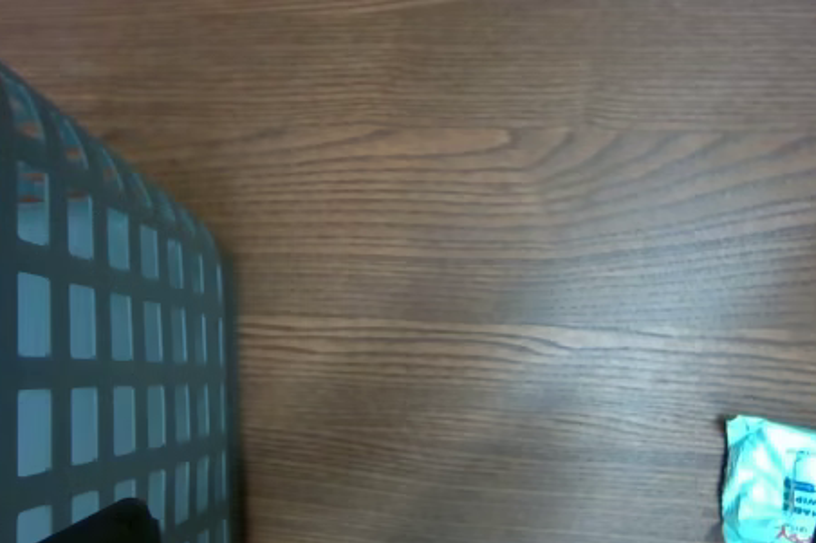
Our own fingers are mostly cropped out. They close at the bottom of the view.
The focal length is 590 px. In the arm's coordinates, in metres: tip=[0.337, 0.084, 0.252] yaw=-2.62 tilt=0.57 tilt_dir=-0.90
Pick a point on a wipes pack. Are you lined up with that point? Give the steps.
Wipes pack: pixel (795, 466)
Where the gripper would land: (503, 430)
Gap right in the picture ≈ 0.158 m
Gap up in the picture ≈ -0.015 m
Picture right, in the arm's axes = (cos(yaw), sin(yaw)) = (cos(-2.62), sin(-2.62)) = (-0.867, -0.498)
Picture up, in the arm's axes = (-sin(yaw), cos(yaw)) = (0.498, -0.867)
Move = gap right · picture right + gap up · picture up = 0.158 · (-0.867, -0.498) + (-0.015) · (0.498, -0.867) = (-0.144, -0.066) m
New position = tip + move = (0.337, 0.084) + (-0.144, -0.066) = (0.193, 0.018) m
Length of the move = √((-0.144)² + (-0.066)²) = 0.158 m
Lined up (within 0.02 m)? 0.158 ≥ 0.02, so no
